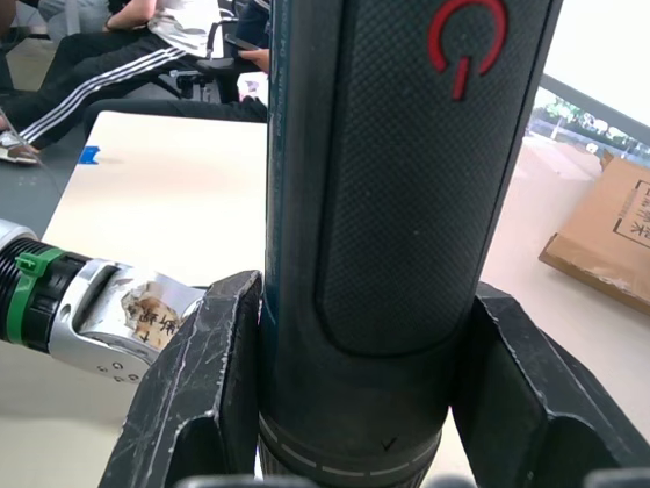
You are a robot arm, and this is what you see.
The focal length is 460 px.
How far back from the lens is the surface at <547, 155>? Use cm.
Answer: 76.3 centimetres
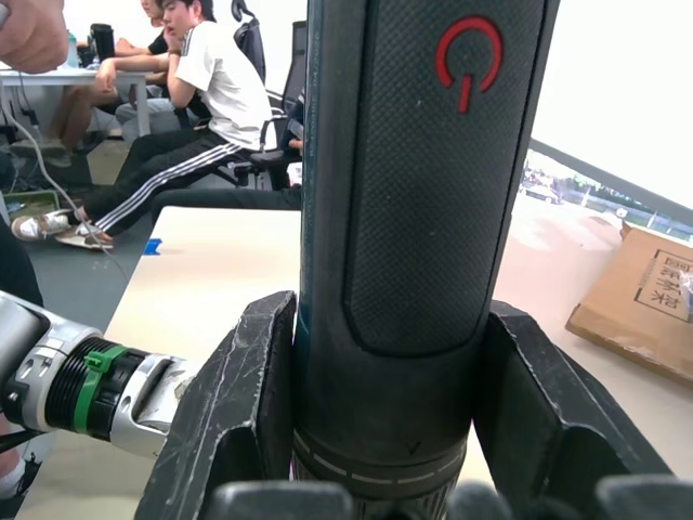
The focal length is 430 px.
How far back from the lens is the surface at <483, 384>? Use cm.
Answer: 8.0 centimetres
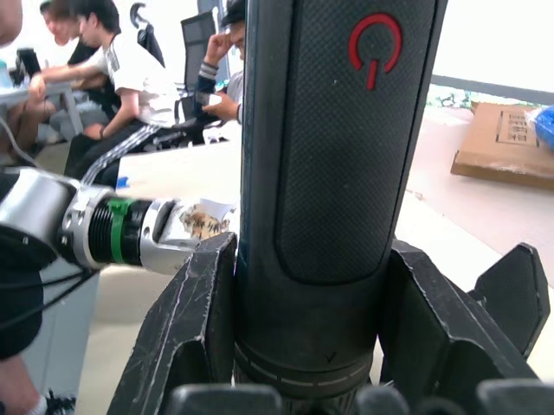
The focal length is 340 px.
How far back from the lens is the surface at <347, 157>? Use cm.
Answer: 6.0 centimetres
